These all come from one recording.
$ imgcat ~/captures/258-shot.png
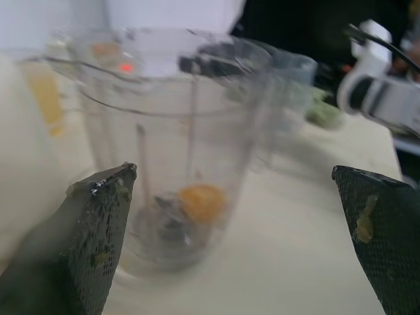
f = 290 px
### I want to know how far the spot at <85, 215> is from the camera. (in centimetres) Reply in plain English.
About 6.2 cm from the camera.

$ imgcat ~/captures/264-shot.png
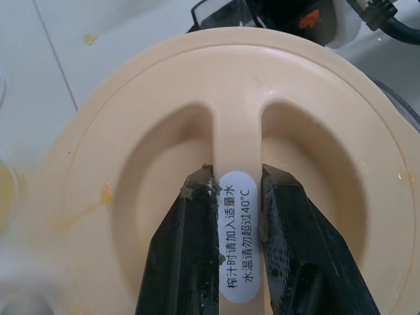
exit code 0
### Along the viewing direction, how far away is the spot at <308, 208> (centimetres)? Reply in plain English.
Estimated at 7.3 cm.

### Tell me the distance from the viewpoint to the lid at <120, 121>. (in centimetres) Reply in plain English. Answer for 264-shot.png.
That's 10.1 cm.

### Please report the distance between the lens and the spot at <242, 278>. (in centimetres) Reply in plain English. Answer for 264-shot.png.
Approximately 9.0 cm.

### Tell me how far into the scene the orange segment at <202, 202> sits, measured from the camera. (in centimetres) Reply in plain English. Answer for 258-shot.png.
It's 20.4 cm away.

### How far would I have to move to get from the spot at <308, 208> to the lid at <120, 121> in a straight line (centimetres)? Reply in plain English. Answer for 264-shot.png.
Straight line: 6.8 cm.

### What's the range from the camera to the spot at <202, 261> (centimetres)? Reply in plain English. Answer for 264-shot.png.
Roughly 6.1 cm from the viewpoint.

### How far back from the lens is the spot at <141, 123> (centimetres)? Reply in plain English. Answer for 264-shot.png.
Depth: 10.2 cm.

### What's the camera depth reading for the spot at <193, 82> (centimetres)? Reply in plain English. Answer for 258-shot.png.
Maybe 13.7 cm.

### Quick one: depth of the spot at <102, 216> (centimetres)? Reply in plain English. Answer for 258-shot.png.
It's 7.1 cm away.

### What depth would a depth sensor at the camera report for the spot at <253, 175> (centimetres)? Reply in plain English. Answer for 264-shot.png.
The depth is 9.2 cm.

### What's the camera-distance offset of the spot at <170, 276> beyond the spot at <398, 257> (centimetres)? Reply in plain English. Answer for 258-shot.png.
17.2 cm behind.

